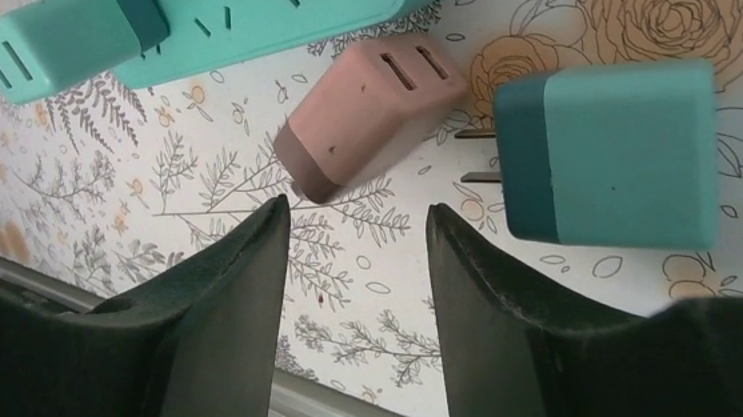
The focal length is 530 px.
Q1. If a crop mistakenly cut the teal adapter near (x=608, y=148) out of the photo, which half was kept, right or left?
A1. left

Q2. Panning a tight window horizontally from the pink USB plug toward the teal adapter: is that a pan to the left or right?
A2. right

